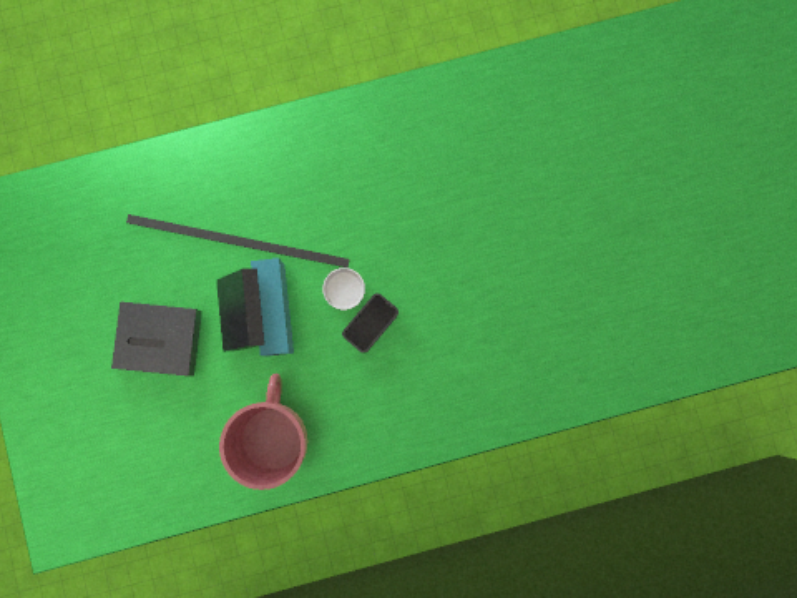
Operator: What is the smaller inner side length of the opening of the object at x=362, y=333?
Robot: 34 mm
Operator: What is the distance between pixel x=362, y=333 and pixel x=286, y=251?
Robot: 144 mm
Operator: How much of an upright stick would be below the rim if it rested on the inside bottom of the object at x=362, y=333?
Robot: 24 mm
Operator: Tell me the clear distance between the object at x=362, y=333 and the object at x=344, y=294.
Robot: 8 mm
